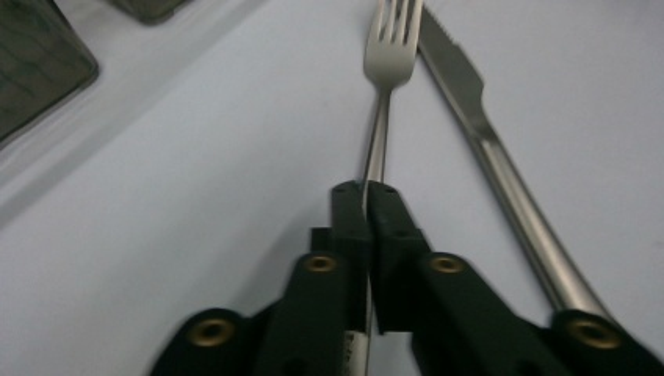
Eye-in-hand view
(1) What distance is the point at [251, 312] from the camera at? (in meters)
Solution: The point at [251, 312] sits about 0.114 m away.
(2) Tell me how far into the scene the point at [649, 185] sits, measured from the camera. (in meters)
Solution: 0.139 m from the camera.
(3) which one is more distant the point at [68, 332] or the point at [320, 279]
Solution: The point at [68, 332] is deeper.
